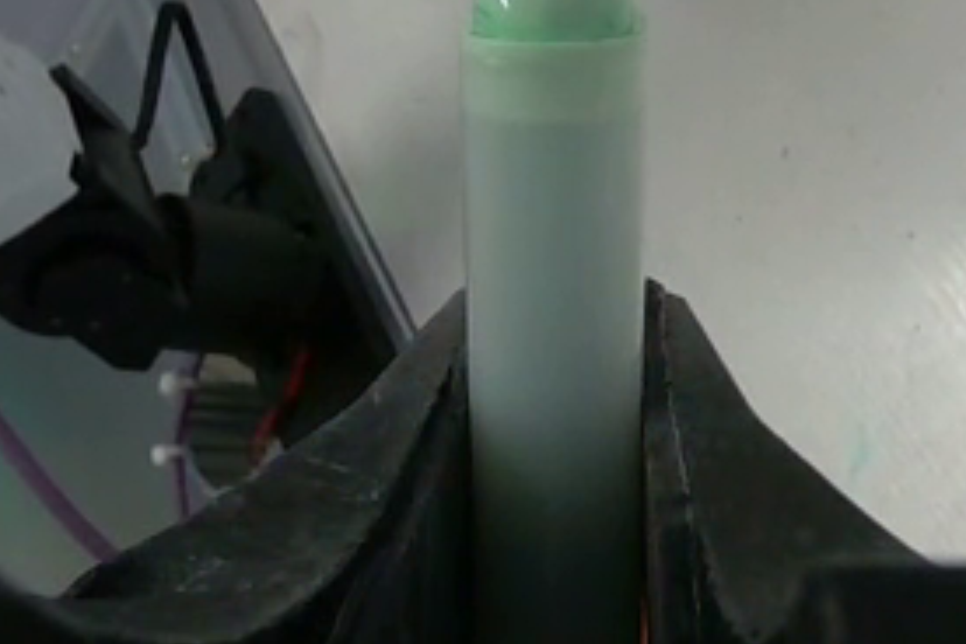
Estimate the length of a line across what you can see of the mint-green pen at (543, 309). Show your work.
Actual span ≈ 1.4 cm
Opposite edges: (470, 309), (642, 309)
Span in the image = 642 - 470 = 172 px
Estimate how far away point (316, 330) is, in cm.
56.5
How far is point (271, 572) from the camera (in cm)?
7.6
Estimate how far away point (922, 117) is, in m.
0.393
